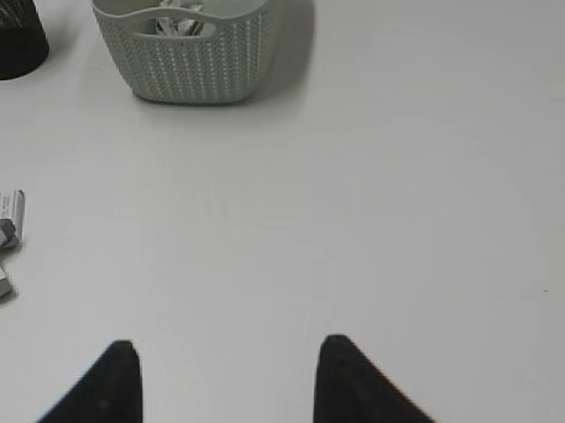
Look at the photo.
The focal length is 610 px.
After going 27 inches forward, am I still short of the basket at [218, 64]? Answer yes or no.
no
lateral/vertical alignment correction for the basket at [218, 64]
The move is 0.1 inches to the left and 0.5 inches up.
